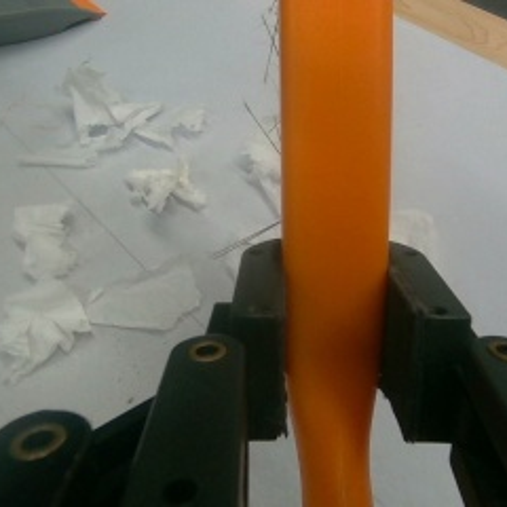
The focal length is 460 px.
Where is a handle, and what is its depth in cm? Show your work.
Location: (339, 212)
Endpoints: (282, 253), (387, 253)
Span in the image = 387 - 282 = 105 px
Actual span: about 2.1 cm
Depth = focal length * actual span / span in the image = 460 * 2.1 / 105 = 9.2 cm
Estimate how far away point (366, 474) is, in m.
0.105
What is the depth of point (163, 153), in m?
0.295
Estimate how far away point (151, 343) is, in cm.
22.3
